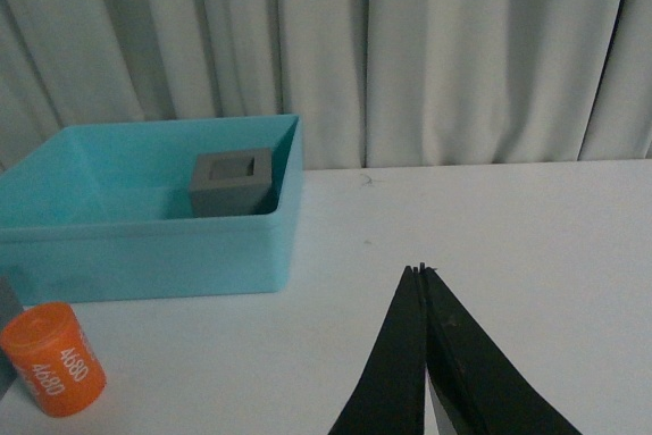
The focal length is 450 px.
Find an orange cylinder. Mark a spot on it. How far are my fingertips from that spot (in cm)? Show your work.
Where the fingertips would meet: pixel (399, 276), depth ≈ 10.0 cm
Orange cylinder: pixel (51, 358), depth ≈ 32.5 cm
Ahead = object depth - fingertip depth = 32.5 - 10.0 = 22.5 cm
Right of the fingertips ≈ -23.5 cm
Down from the fingertips ≈ 11.1 cm
Distance = √(ahead² + right² + down²) = √(22.5² + (-23.5)² + 11.1²) = 34.4 cm
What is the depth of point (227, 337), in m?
0.42
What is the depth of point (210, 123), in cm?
60.8
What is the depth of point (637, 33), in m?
0.56
